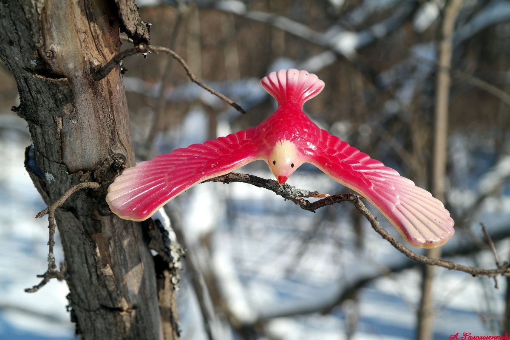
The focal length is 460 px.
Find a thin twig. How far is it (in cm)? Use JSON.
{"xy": [157, 50], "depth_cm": 21.2}
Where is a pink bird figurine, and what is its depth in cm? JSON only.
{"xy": [282, 161], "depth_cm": 23.8}
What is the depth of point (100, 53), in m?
0.22
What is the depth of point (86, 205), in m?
0.24
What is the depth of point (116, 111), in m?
0.23
